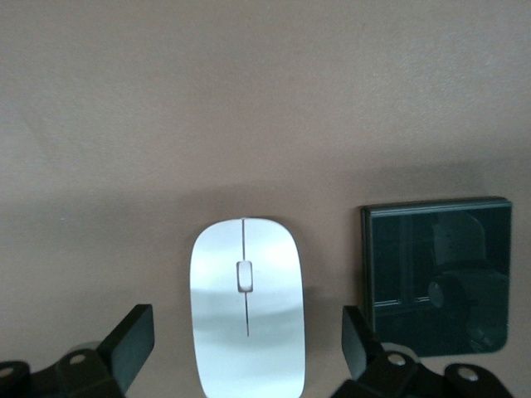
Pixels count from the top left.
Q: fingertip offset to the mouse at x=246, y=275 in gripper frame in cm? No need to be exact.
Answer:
Left by 0 cm, up by 3 cm and back by 0 cm.
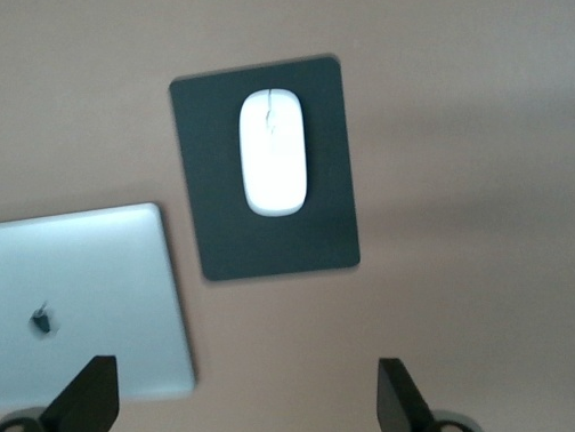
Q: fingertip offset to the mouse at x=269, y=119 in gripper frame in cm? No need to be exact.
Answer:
Right by 1 cm, up by 13 cm and forward by 25 cm.
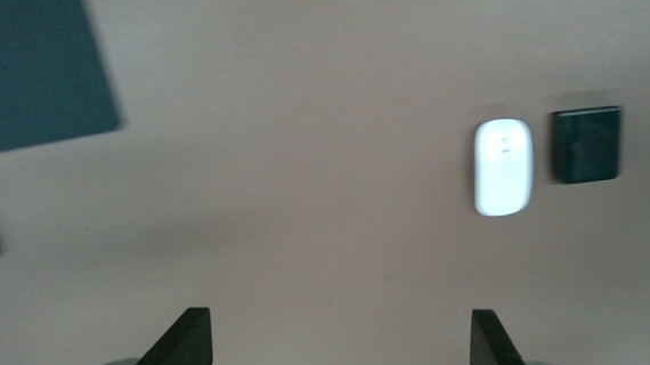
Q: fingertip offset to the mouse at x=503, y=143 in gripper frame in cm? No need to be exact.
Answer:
Right by 16 cm, up by 6 cm and forward by 32 cm.
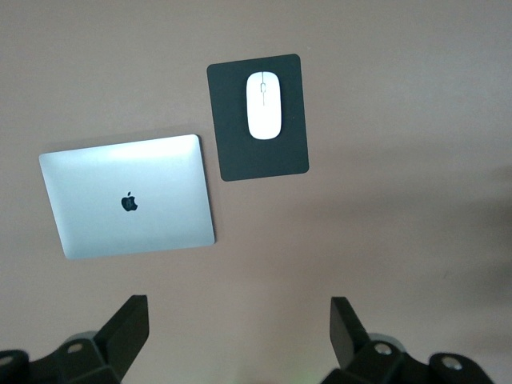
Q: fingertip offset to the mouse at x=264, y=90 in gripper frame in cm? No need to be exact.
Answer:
Right by 2 cm, up by 21 cm and forward by 38 cm.
